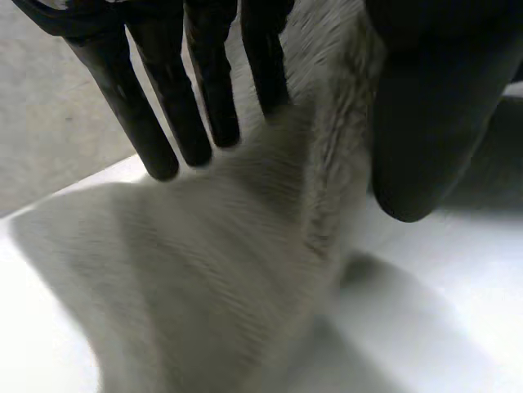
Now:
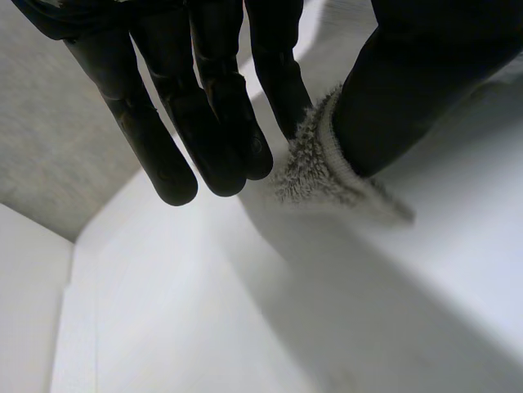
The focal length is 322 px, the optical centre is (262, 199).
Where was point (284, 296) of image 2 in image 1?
out of view
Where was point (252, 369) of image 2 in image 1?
out of view
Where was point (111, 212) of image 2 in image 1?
out of view
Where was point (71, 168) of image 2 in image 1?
out of view
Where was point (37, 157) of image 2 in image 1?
out of view
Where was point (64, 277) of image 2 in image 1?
out of view
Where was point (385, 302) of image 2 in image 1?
out of view
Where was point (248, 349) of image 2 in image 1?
out of view
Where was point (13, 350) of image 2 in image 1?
out of view
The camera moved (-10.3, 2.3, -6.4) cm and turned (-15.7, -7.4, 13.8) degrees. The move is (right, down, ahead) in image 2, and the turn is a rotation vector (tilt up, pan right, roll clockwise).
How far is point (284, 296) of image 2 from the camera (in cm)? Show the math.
Same point in image 1: out of view, so can't triangulate
Estimated depth ≈ 23.2 cm
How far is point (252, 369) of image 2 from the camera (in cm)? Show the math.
Same point in image 1: out of view, so can't triangulate
Estimated depth ≈ 21.3 cm
